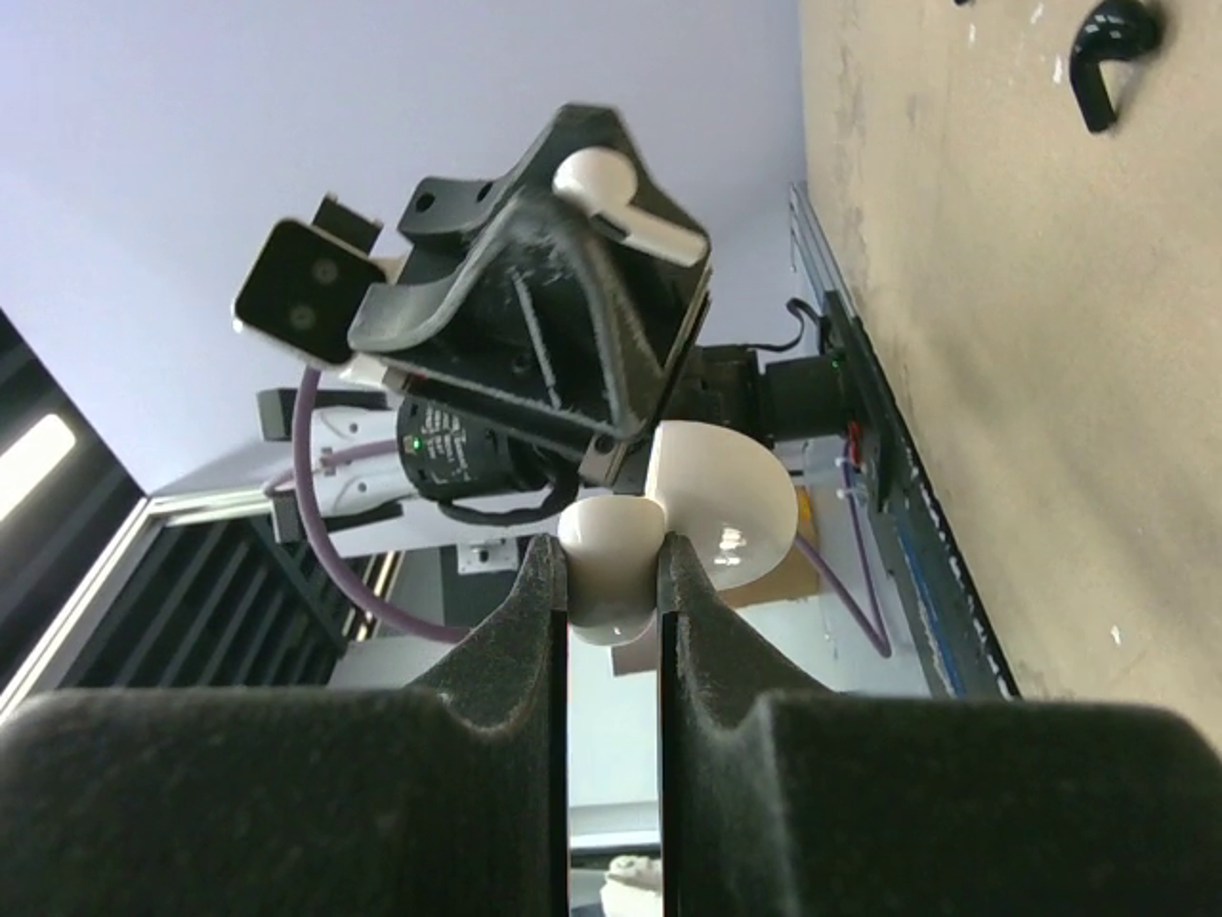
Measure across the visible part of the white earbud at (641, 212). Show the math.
Actual span ≈ 3.3 cm
Edges: (568, 158), (701, 257)
Apparent span = sqrt((701 - 568)^2 + (257 - 158)^2) = 166 px
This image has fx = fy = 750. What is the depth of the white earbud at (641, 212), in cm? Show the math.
Depth = focal length * actual span / apparent span = 750 * 3.3 / 166 = 14.9 cm
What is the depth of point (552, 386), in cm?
20.8
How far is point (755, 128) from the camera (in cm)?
71.5
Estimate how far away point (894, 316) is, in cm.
44.6
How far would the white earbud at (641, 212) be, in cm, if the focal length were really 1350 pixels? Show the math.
Depth = focal length * actual span / apparent span = 1350 * 3.3 / 166 = 26.8 cm
